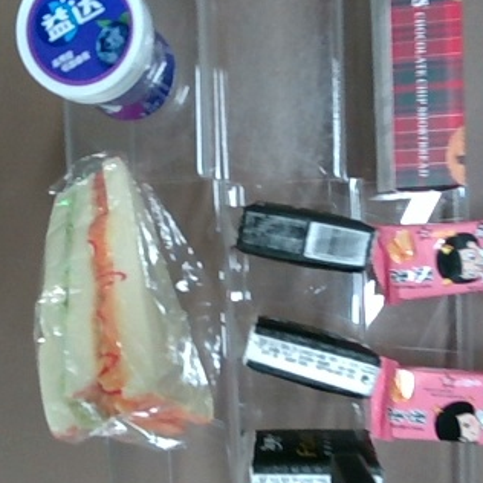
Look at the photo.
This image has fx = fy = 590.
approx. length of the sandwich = 14 cm
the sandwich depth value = 25 cm
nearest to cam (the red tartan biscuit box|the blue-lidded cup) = The blue-lidded cup
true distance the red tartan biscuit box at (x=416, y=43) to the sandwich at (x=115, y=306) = 23 cm
